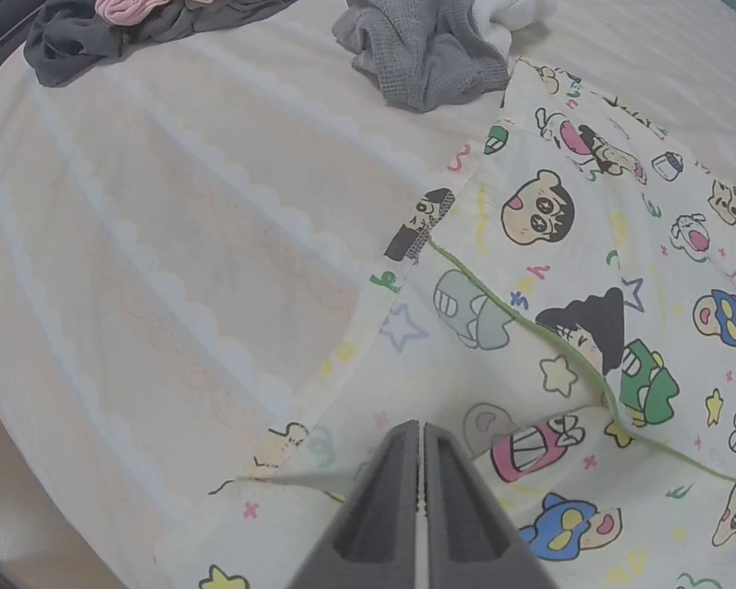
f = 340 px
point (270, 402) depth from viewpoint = 16.6 cm
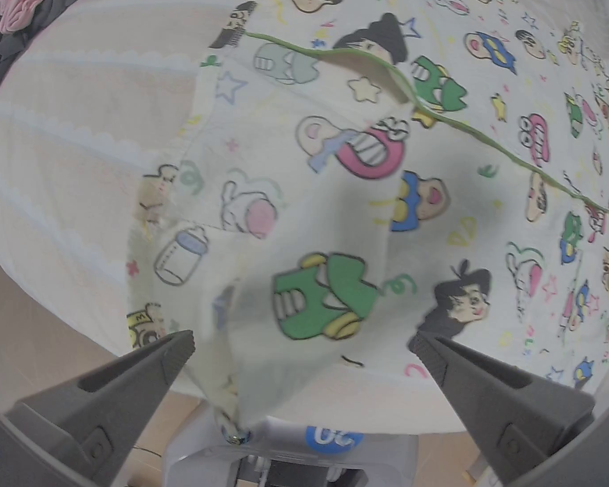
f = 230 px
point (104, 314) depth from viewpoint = 13.4 cm
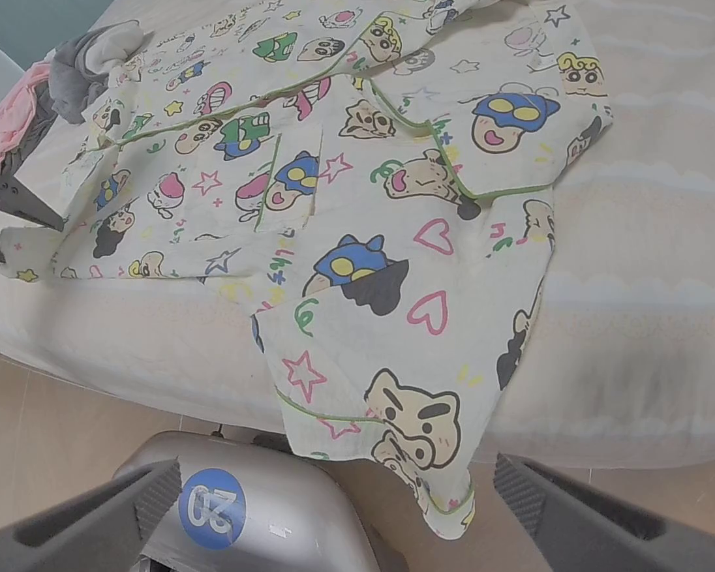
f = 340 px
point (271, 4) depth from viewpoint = 36.3 cm
